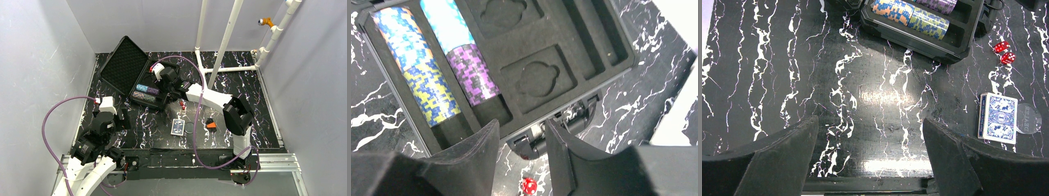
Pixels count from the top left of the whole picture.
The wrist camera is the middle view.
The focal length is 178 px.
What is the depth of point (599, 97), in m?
0.263
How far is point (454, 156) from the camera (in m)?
0.071
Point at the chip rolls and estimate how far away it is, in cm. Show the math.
Location: (420, 69)
Edges: (401, 71), (432, 55)
Size in the image = √((432 - 401)² + (71 - 55)²) = 35 px
Physical size ≈ 3.7 cm
Distance from the camera = focal length · physical size / size in the image = 178 · 3.7 / 35 = 18.8 cm
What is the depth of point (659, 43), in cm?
35.7
